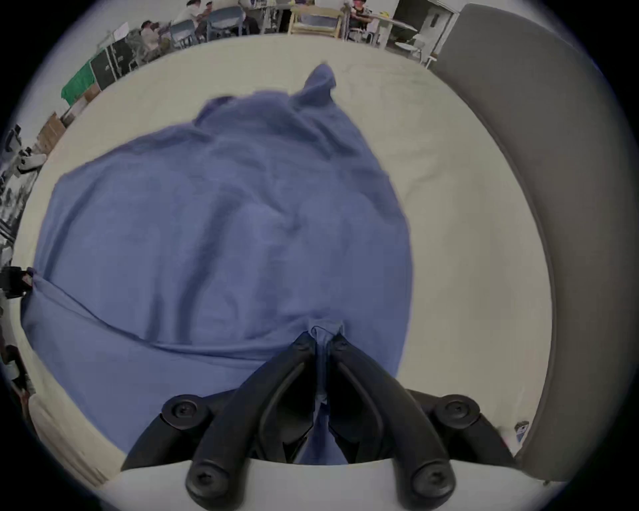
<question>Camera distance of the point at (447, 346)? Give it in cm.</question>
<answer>Roughly 12.4 cm from the viewpoint.</answer>
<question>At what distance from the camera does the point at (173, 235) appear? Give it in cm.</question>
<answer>Roughly 17.7 cm from the viewpoint.</answer>
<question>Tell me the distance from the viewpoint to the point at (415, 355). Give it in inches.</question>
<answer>4.8 in from the camera.</answer>
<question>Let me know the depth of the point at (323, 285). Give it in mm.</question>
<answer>Approximately 174 mm.</answer>
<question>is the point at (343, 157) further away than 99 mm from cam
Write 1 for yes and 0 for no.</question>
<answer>1</answer>
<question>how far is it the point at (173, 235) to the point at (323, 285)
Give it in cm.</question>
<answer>18.0 cm</answer>
